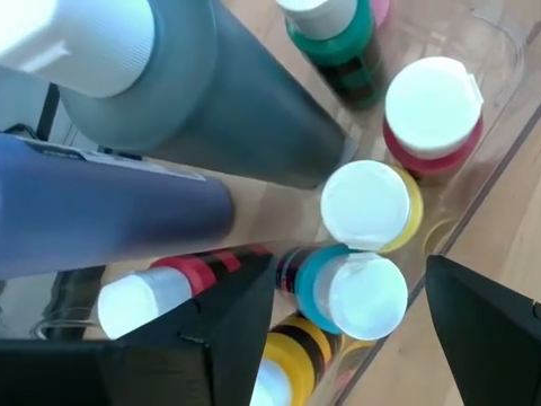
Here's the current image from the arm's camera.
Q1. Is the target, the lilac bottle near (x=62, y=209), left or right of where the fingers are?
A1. left

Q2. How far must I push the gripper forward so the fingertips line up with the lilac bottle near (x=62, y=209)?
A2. 0.016 m

